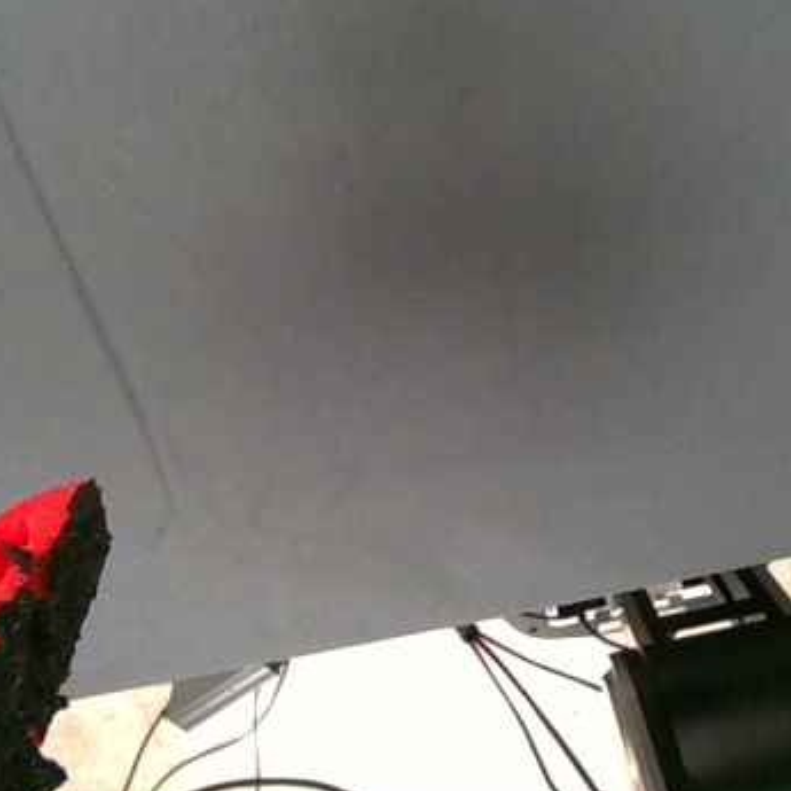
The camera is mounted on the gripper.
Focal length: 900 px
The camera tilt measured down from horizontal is 57 degrees.
